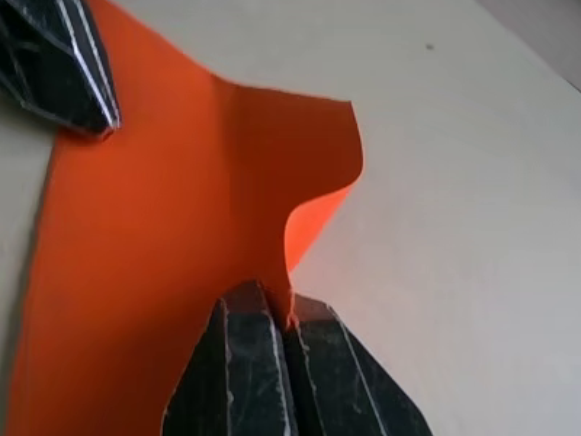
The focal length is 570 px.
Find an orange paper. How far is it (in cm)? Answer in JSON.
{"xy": [221, 178], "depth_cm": 13.3}
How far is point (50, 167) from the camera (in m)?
0.121
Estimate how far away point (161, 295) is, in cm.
11.0
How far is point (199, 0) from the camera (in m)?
0.167
